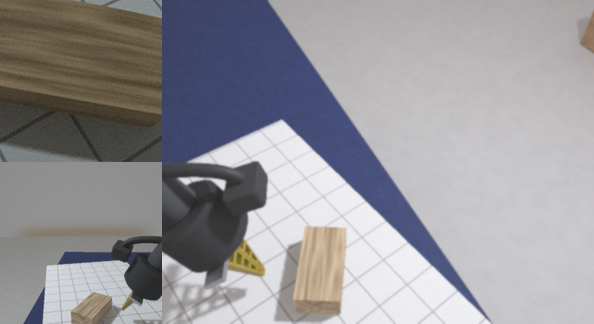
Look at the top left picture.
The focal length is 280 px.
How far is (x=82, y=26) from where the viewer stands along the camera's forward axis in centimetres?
14.1

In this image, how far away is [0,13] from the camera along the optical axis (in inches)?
5.54

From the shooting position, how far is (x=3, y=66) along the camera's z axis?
131 mm

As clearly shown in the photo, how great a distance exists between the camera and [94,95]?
0.424ft

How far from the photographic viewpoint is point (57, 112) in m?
0.157

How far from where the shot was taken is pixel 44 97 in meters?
0.133

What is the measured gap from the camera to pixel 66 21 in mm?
141

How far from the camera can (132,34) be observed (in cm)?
14.1
